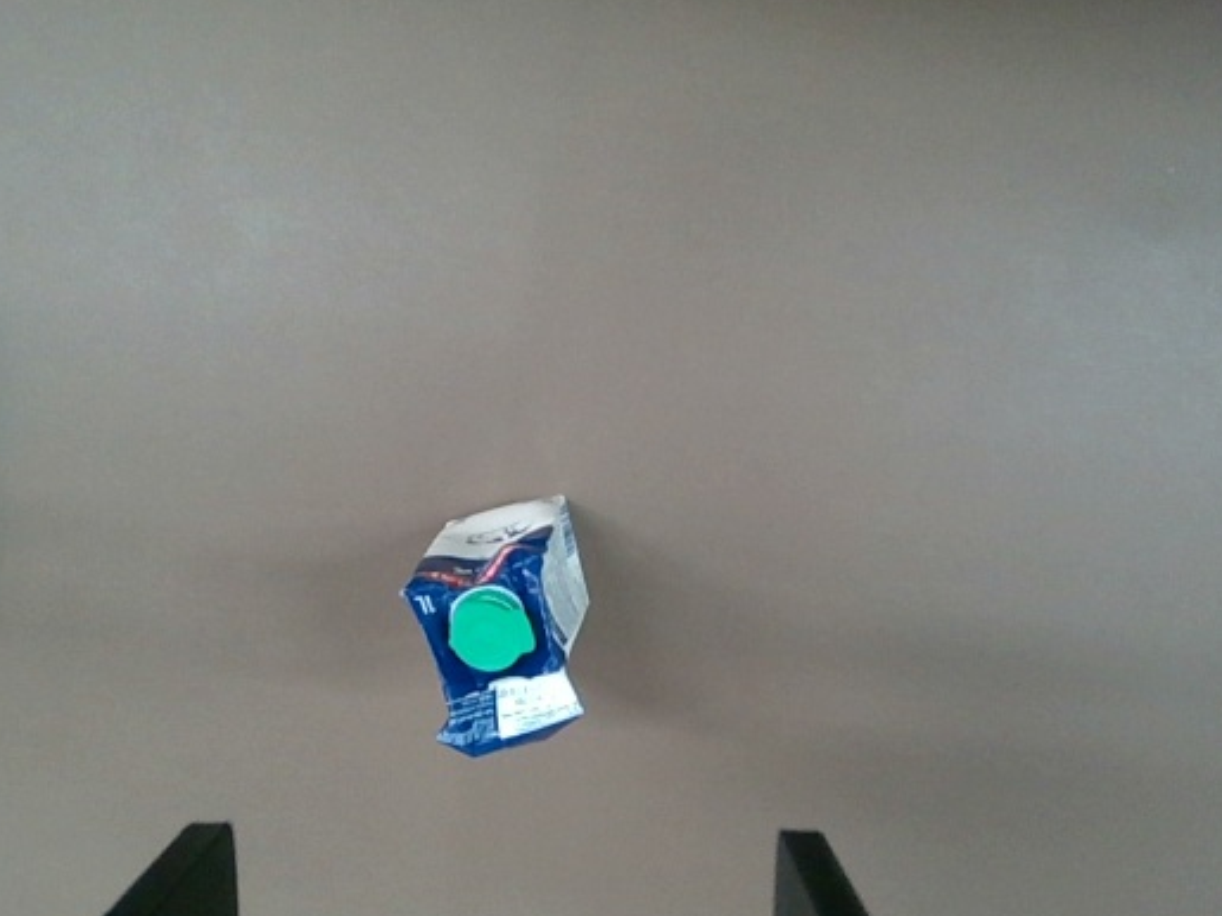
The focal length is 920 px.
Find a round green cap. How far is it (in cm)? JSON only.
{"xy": [487, 620], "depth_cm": 36.4}
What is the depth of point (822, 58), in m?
0.514
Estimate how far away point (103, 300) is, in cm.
54.9
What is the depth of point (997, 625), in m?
0.555
